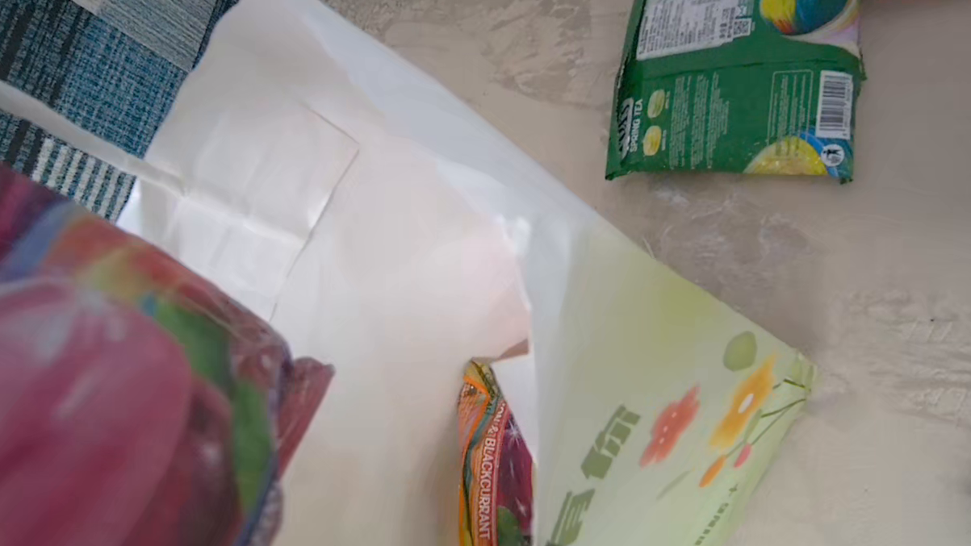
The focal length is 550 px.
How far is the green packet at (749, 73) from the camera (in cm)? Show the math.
Actual span ≈ 14.6 cm
Edge pixels: (619, 71), (863, 76)
Apparent span = sqrt((863 - 619)^2 + (76 - 71)^2) = 244 px
Depth = focal length * actual span / apparent span = 550 * 14.6 / 244 = 32.9 cm
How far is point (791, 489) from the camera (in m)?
0.293
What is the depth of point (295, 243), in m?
0.187
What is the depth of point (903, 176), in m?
0.306
